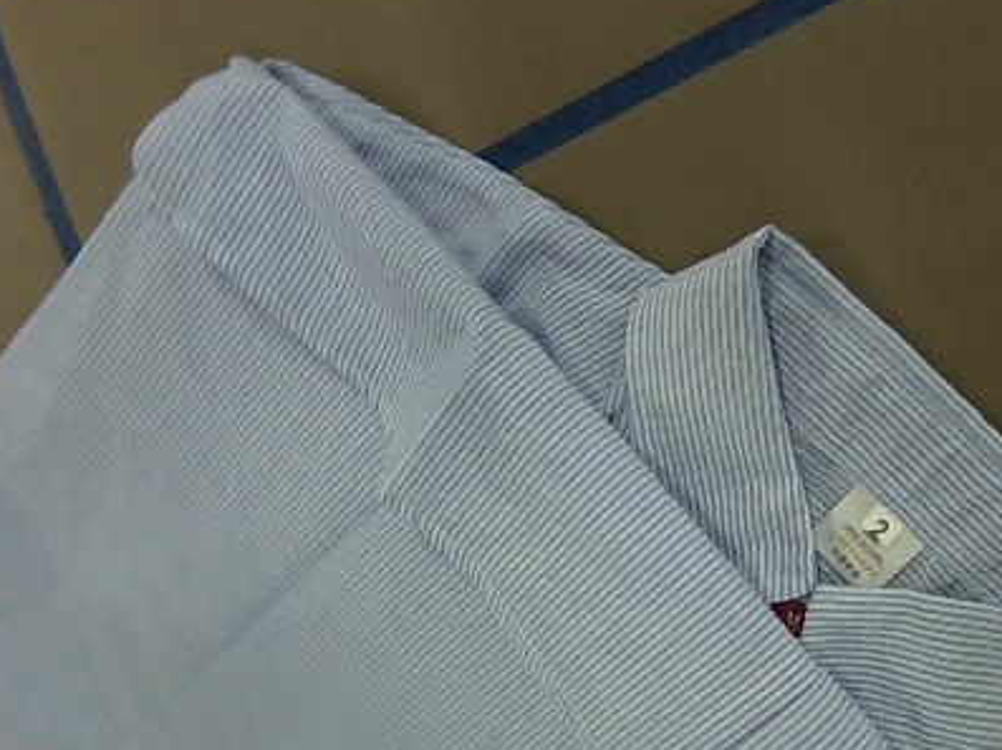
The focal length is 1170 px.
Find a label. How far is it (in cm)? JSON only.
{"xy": [861, 536], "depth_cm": 32.3}
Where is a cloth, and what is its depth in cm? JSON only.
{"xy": [341, 561], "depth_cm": 38.0}
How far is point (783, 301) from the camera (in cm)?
32.3
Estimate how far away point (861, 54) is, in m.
0.31
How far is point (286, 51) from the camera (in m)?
0.38
